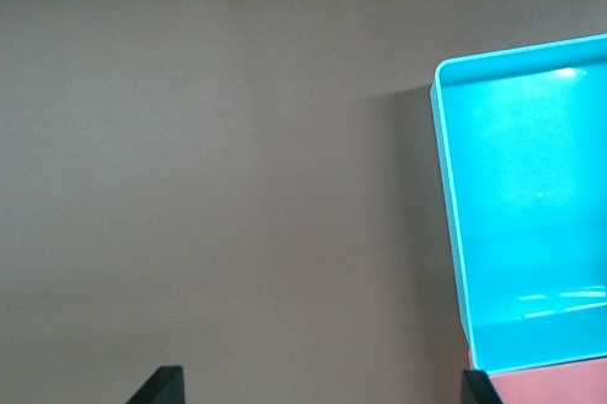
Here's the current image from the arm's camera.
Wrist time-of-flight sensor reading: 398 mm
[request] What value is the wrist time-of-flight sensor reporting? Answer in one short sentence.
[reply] The wrist time-of-flight sensor reads 398 mm.
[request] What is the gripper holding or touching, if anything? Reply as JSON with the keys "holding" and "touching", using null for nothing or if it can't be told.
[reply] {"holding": null, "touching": null}
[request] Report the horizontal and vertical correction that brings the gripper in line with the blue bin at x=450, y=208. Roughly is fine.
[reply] 11 cm to the right, 2 cm up
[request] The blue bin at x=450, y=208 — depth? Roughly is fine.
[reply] 50 cm
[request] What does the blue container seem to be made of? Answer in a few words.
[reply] Shiny plastic
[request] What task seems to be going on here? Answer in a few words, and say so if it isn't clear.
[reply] Not clear from this photo
